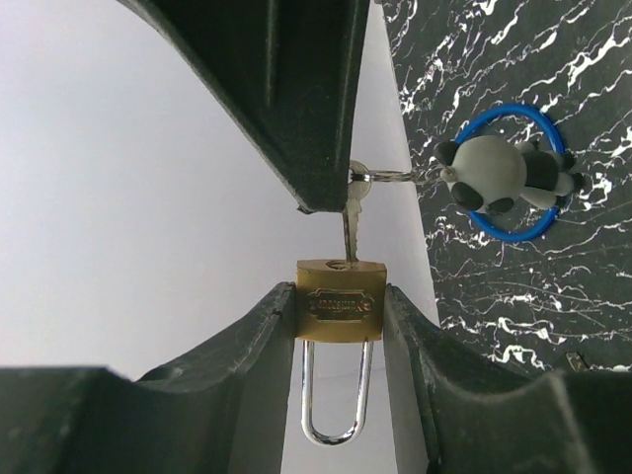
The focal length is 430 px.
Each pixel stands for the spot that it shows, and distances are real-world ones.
Length of the straight line joining the point at (414, 279) and the point at (373, 123)? No need to be exact.
Answer:
32 centimeters
Depth to the point at (414, 279), please. No need to be exact.
Answer:
79 centimeters
For the point at (432, 336) and the point at (581, 119), which is farther from the camera?
Answer:
the point at (581, 119)
